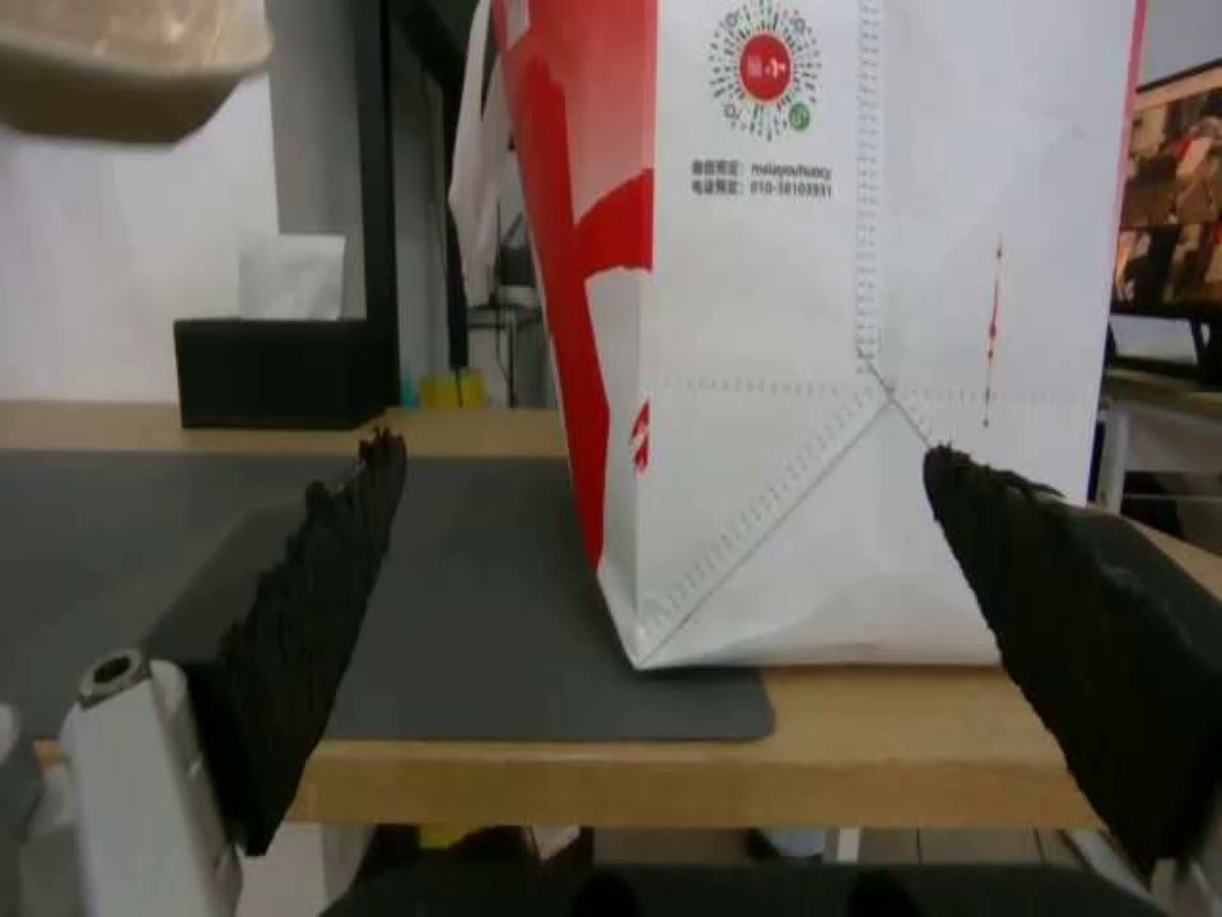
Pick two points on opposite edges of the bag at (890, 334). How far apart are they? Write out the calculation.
Physical size ≈ 24.8 cm
Opposite edges: (550, 334), (1105, 334)
Size in the image = 1105 − 550 = 555 px
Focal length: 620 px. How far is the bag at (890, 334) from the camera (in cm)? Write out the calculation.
Depth = focal length × physical size / size in the image = 620 × 24.8 / 555 = 27.7 cm
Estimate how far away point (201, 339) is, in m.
0.697
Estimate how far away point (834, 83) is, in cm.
24.6
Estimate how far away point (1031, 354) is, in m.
0.259
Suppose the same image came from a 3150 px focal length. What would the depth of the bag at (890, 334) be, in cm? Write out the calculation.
Depth = focal length × physical size / size in the image = 3150 × 24.8 / 555 = 140.8 cm
